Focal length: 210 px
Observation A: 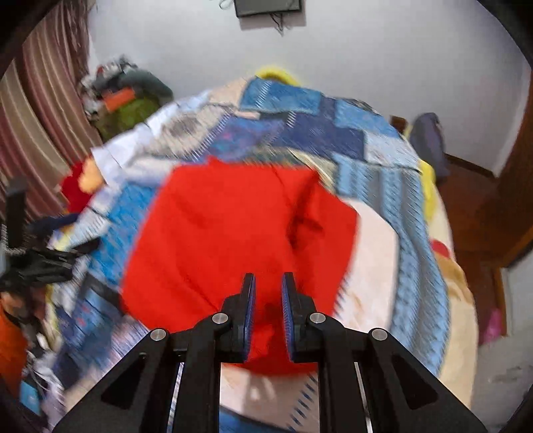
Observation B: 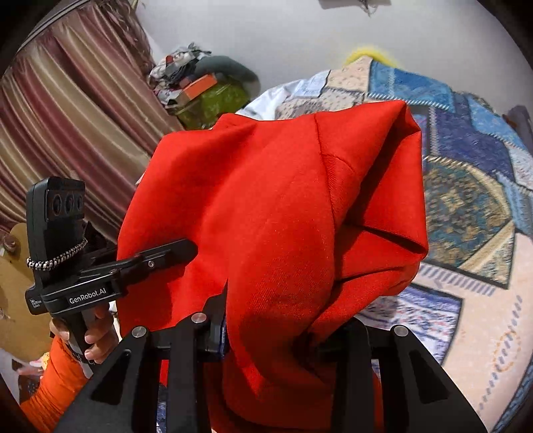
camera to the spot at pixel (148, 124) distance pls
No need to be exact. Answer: 134 centimetres
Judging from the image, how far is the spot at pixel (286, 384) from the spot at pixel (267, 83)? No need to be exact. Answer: 175 centimetres
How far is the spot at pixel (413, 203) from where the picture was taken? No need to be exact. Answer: 8 centimetres
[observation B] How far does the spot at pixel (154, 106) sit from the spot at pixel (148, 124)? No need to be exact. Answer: 17 centimetres
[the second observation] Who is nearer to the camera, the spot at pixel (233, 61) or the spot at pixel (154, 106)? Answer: the spot at pixel (233, 61)
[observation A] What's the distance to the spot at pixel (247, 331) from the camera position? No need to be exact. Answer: 7 centimetres
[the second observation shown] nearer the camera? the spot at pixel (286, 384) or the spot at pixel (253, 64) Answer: the spot at pixel (286, 384)
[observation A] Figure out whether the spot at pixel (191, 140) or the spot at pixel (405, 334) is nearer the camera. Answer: the spot at pixel (405, 334)
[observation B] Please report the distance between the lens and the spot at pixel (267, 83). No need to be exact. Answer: 135 centimetres
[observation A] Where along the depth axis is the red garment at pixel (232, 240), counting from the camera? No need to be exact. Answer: 21 centimetres
